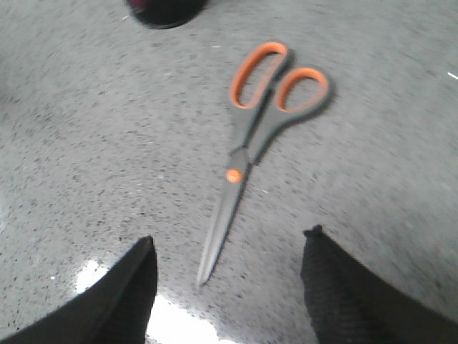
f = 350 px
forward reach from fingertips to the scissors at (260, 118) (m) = 0.17
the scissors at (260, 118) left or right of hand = right
